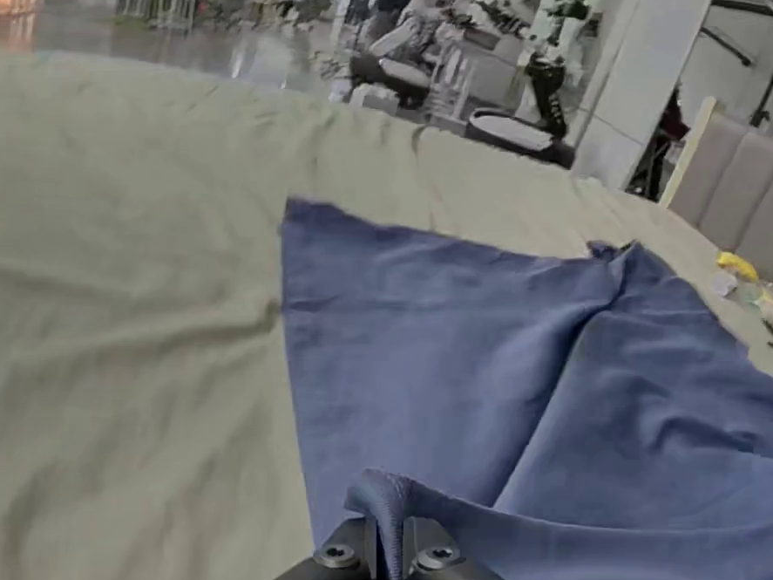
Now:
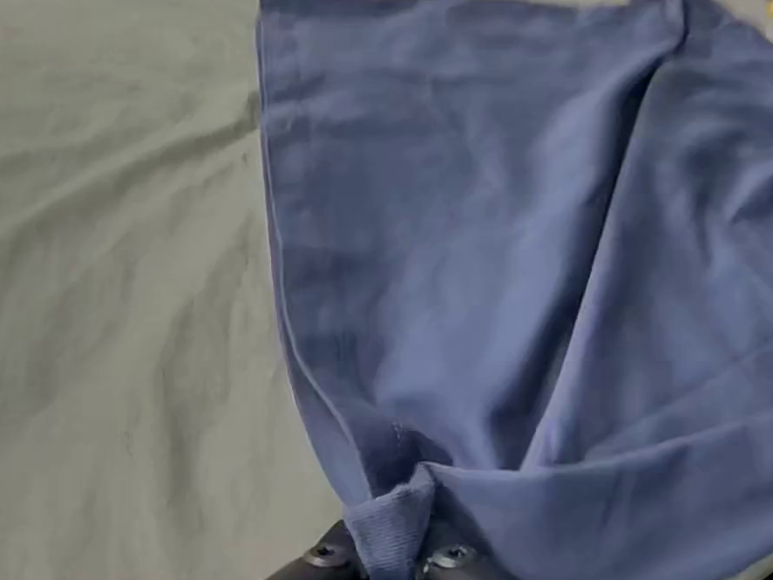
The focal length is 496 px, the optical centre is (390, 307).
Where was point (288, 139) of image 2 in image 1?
[303, 343]
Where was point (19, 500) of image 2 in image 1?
[62, 560]
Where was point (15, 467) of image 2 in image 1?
[62, 535]
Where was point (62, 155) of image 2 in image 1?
[117, 300]
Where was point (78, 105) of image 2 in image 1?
[132, 257]
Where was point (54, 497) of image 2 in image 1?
[93, 565]
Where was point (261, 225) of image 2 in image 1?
[270, 412]
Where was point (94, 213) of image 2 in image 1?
[143, 362]
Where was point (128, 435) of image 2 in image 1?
[158, 536]
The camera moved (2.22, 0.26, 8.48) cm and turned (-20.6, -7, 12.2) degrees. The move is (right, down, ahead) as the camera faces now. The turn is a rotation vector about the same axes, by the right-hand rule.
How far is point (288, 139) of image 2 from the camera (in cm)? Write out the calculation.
Match in image 1: (303, 343)
Lens distortion: too large to triangulate
Estimated depth: about 22.7 cm
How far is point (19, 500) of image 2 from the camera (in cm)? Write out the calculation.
Match in image 1: (62, 560)
Lens distortion: too large to triangulate
Estimated depth: about 12.2 cm
